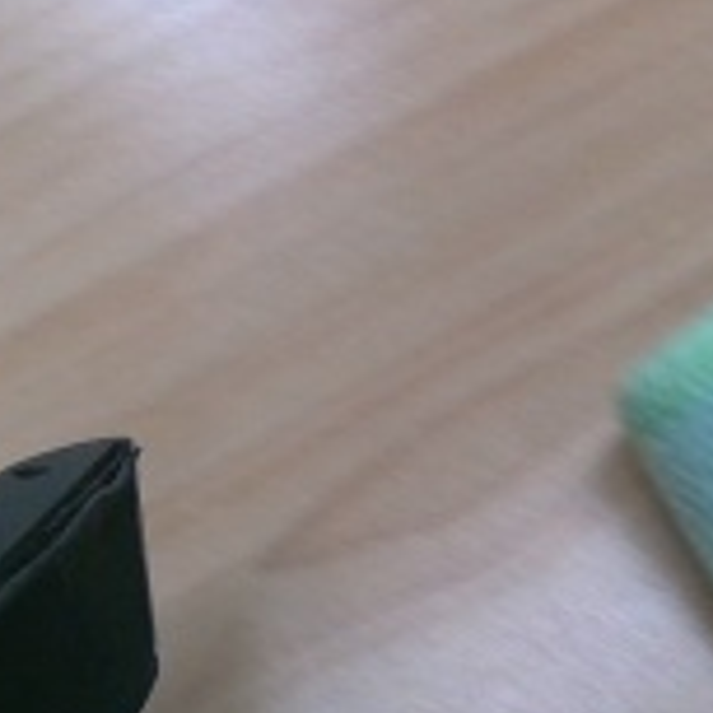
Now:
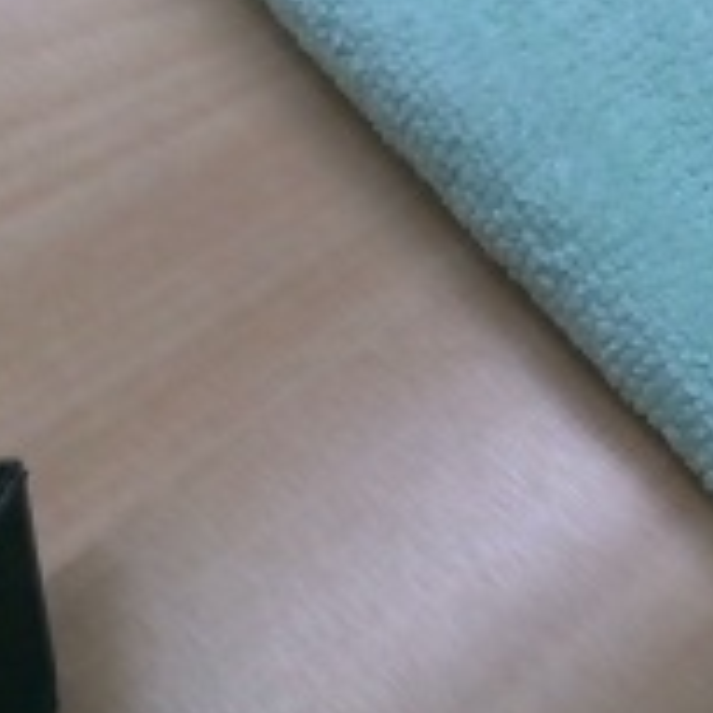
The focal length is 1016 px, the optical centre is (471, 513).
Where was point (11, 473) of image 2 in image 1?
on the gripper
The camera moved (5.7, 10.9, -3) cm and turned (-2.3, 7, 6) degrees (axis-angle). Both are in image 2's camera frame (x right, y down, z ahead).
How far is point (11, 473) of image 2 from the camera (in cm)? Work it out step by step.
Same point in image 1: it moves with the camera, so can't triangulate
Depth by eye: about 8.0 cm
